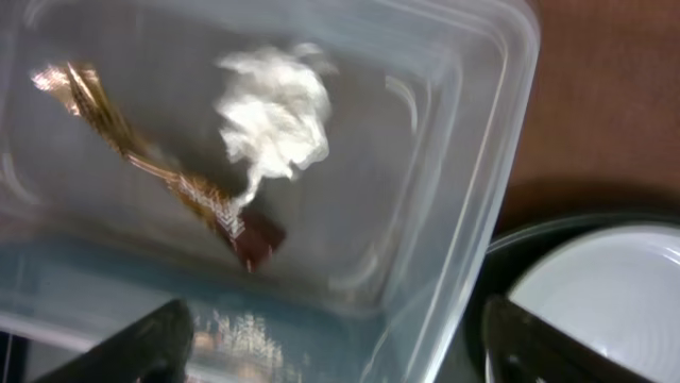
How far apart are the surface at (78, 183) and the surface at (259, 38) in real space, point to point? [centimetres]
About 17.0 cm.

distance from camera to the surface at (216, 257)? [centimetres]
About 25.4 cm.

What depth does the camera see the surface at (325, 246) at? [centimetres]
About 25.1 cm.

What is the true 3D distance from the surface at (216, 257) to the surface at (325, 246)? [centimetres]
About 8.1 cm.

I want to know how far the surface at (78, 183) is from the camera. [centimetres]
About 25.1 cm.

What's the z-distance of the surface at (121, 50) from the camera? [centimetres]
About 23.9 cm.

